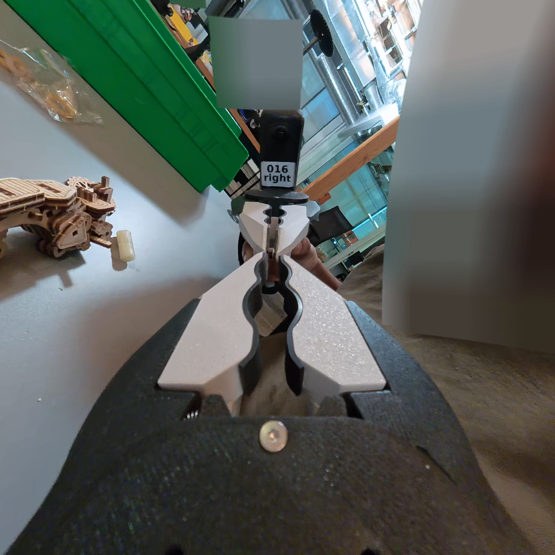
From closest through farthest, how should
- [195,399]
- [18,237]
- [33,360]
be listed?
[195,399], [33,360], [18,237]

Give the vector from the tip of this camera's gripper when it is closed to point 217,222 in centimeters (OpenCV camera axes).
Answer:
(-9.5, -7.3, 22.0)

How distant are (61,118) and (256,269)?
238 mm

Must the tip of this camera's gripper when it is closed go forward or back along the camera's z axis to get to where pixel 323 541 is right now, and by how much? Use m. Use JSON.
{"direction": "back", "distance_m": 0.115}

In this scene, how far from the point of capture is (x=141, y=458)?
0.05 m

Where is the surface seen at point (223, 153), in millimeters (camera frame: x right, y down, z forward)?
(-79, -181, 340)

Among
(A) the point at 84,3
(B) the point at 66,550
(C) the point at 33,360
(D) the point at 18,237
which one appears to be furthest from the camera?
(A) the point at 84,3

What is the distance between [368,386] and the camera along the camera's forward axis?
64mm

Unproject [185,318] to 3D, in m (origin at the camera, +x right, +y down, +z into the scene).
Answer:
(-0.034, 0.015, 0.086)

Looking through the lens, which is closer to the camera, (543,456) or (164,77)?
(543,456)

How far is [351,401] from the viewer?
2.42 inches

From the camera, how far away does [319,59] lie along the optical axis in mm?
4829

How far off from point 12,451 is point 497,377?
24.2 cm

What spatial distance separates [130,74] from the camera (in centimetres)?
27.4

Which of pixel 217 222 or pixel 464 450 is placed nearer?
pixel 464 450

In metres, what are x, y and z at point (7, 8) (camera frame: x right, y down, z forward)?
(-0.265, -0.264, 0.229)

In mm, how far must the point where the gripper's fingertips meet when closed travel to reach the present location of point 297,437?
114

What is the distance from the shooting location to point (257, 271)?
4.53 inches

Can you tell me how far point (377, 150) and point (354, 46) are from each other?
2997mm

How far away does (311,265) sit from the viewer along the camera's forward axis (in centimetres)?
30.3

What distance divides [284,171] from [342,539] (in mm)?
286

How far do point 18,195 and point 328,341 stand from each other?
13.7 centimetres

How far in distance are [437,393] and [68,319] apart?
16.4 centimetres

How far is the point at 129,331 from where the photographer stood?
14.6 centimetres

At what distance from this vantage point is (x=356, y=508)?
0.04 meters

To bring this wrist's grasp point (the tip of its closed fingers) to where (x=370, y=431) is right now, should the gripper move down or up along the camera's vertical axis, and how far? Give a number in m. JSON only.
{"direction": "down", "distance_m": 0.048}
